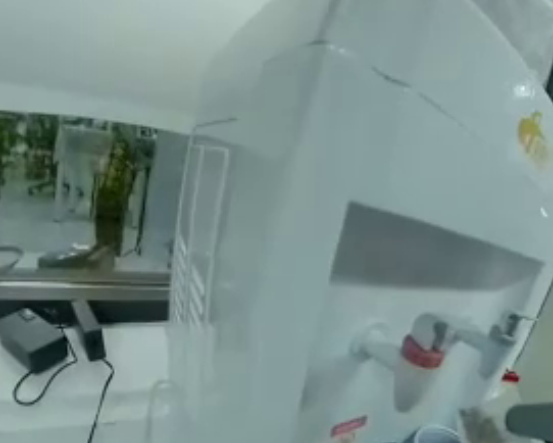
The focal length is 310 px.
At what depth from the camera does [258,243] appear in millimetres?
122

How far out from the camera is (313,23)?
0.109 m

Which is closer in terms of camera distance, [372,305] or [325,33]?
[325,33]

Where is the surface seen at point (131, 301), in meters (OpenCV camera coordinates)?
(-0.329, 0.161, 0.697)

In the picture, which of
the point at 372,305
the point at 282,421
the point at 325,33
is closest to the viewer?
the point at 325,33

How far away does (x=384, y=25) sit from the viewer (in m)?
0.101

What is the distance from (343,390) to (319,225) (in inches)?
5.33

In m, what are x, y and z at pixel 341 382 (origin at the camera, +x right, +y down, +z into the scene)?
(0.038, 0.105, 0.181)

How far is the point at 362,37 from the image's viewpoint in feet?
0.331

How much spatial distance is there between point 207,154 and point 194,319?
0.379 ft

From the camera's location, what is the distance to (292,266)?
11.4 cm

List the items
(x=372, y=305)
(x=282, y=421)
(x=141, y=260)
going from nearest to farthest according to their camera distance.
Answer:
(x=282, y=421), (x=372, y=305), (x=141, y=260)

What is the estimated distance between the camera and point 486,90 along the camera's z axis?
12.4 cm

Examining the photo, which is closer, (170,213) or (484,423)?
(484,423)

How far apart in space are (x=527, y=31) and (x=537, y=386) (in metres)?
1.454

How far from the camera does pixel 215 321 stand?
17.4 cm

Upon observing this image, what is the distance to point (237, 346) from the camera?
13.8 cm

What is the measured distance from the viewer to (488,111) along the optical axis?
128mm

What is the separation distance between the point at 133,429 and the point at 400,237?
0.467 metres

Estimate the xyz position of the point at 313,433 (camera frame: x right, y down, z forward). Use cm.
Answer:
(1.6, 14.4, 18.2)

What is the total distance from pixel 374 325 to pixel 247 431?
10.0 cm

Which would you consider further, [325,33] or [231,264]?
[231,264]
